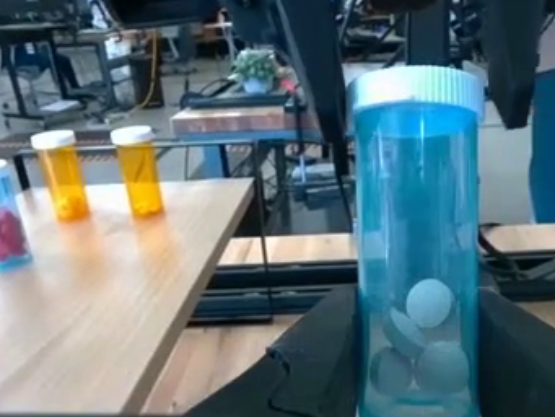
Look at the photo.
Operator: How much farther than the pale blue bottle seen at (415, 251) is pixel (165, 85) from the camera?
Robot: about 5.228 meters
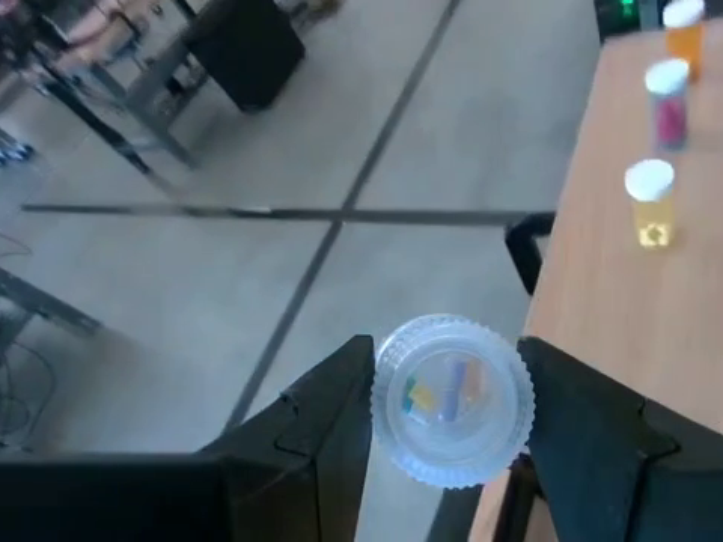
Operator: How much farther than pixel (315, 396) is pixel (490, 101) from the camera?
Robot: about 1.979 meters
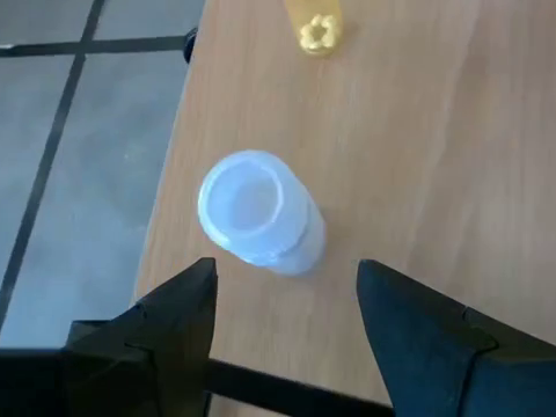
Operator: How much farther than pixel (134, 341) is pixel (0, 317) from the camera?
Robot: about 1.392 meters
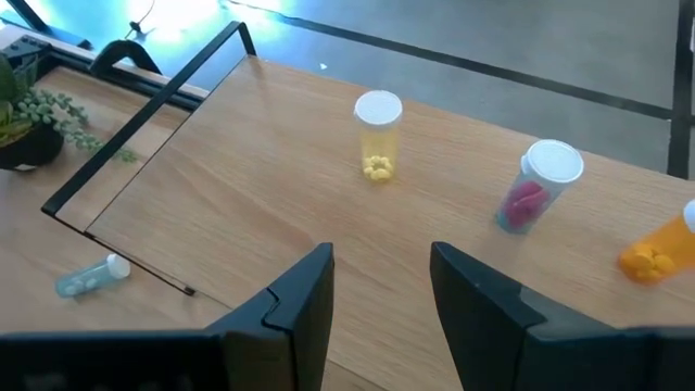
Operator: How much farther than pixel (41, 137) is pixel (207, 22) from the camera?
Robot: about 1.699 meters
